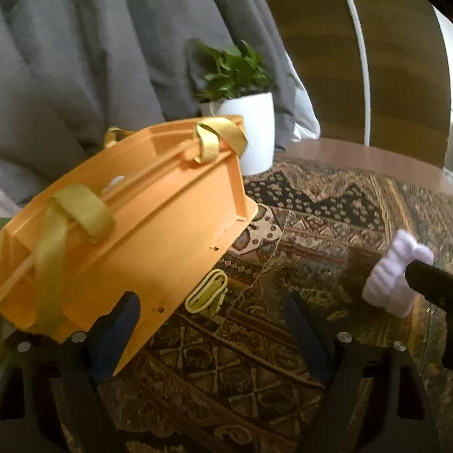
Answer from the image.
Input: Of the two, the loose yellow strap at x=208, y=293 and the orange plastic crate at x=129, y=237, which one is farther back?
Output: the loose yellow strap
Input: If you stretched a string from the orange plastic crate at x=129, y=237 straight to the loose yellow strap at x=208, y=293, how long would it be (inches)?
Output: 3.7 inches
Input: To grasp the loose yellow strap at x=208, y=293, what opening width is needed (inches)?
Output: 1.2 inches
